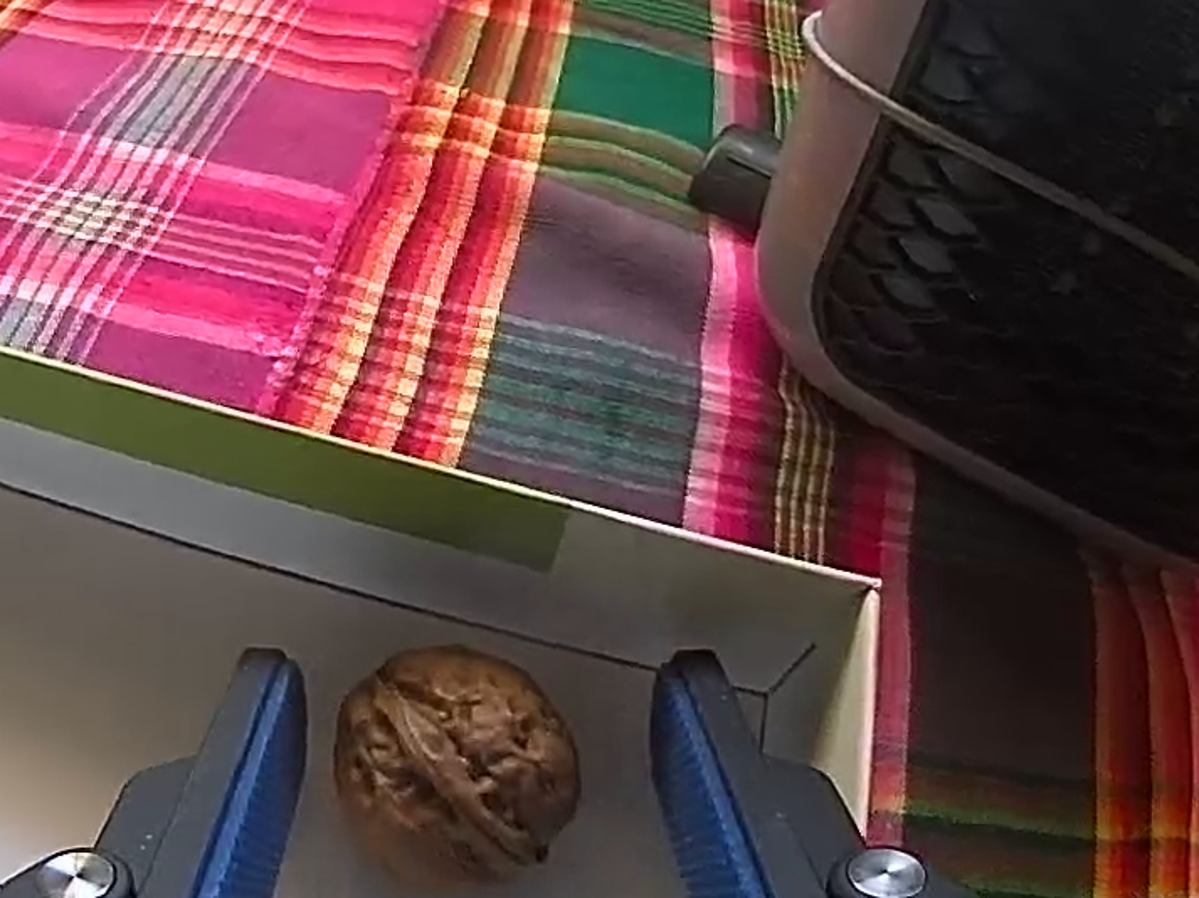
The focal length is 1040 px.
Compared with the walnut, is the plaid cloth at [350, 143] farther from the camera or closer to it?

farther

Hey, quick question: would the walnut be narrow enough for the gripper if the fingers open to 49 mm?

yep

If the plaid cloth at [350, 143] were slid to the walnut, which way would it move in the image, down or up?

down

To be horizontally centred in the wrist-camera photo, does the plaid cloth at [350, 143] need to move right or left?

right

